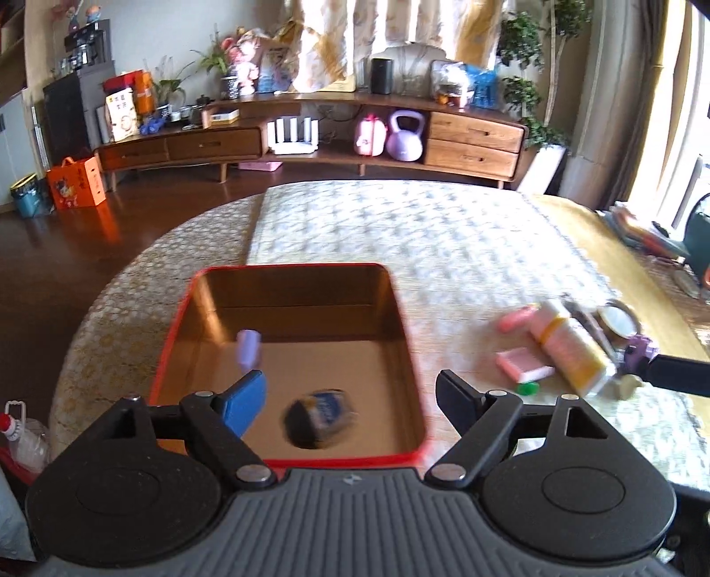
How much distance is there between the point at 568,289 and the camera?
0.393m

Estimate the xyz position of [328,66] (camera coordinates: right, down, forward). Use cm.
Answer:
(-12.1, -120.1, 144.3)

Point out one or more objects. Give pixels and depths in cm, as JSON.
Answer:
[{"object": "pink cap", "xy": [515, 319], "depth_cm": 32.7}, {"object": "round tape roll", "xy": [619, 317], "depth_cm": 32.5}, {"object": "blue label", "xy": [320, 417], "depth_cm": 22.9}, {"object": "pink brush", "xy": [519, 364], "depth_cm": 27.4}, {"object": "red tin box", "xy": [284, 270], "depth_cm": 29.9}]

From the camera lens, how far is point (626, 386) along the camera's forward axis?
0.250m

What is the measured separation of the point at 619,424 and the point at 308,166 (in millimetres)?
1920

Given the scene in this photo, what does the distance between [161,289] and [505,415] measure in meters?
0.399

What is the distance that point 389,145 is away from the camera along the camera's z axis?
1.574 metres

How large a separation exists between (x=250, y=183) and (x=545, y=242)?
1.595 meters

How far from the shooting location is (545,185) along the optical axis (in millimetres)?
1633

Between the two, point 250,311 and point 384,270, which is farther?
point 250,311

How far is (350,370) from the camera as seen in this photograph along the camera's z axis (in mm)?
288

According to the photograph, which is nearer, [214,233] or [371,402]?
[371,402]

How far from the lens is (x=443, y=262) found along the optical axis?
419 mm

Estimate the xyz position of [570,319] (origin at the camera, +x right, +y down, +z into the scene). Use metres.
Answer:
(0.222, 0.024, 0.284)

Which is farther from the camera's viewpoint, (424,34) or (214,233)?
(424,34)

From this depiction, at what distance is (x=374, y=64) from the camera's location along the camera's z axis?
4.785ft

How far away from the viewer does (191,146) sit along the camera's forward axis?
5.005ft

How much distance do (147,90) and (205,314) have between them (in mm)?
2095
